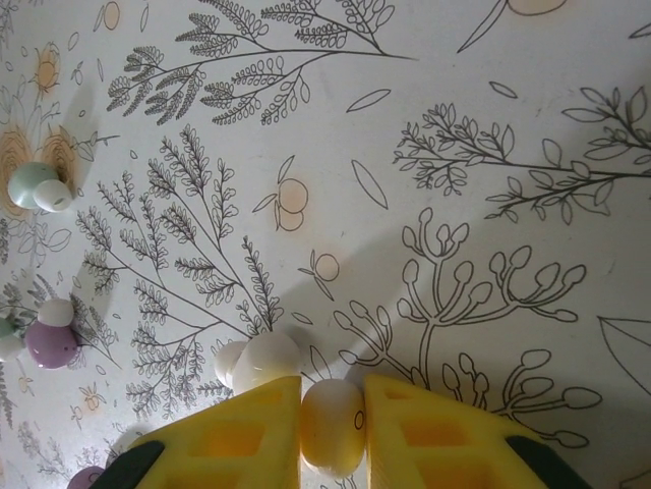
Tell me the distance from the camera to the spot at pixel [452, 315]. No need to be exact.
About 84 millimetres
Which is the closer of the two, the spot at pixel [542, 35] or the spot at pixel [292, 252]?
The spot at pixel [542, 35]
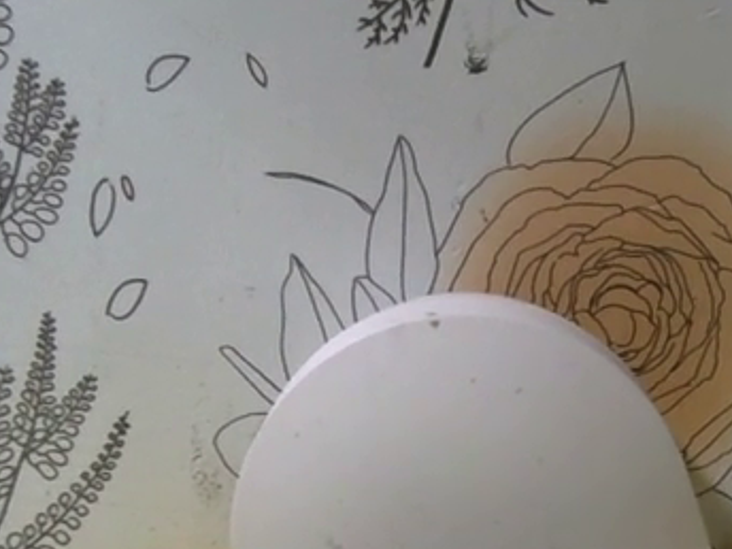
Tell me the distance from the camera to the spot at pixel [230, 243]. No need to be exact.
About 93 millimetres
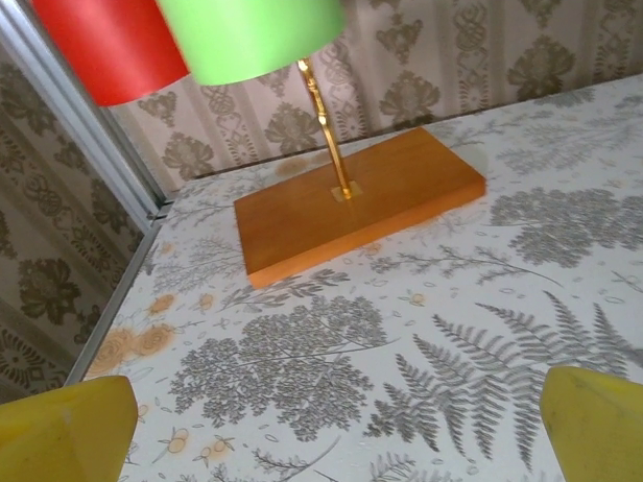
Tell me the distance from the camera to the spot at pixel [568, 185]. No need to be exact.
About 325 millimetres
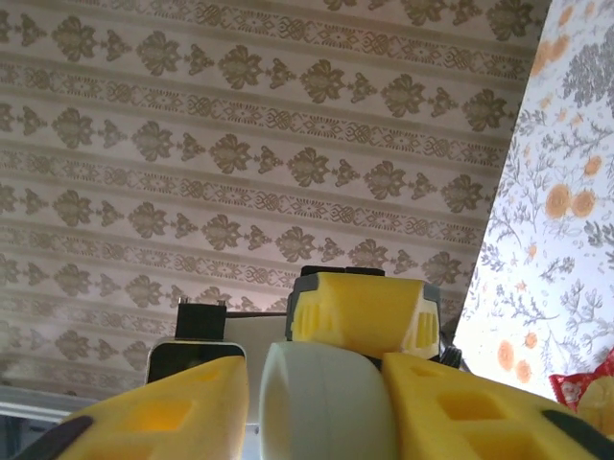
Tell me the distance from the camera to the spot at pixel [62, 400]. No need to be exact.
About 764 millimetres
